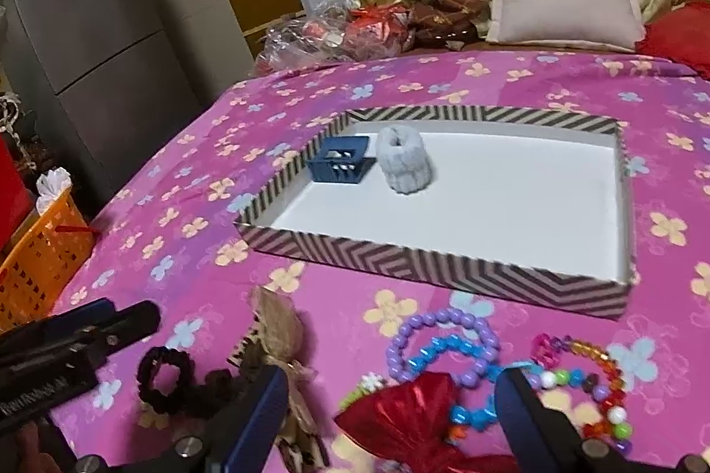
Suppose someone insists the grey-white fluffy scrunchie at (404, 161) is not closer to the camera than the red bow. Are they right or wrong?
Right.

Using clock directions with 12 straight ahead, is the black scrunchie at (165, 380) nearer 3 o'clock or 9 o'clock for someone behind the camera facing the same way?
9 o'clock.

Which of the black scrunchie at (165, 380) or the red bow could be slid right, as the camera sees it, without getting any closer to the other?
The red bow.

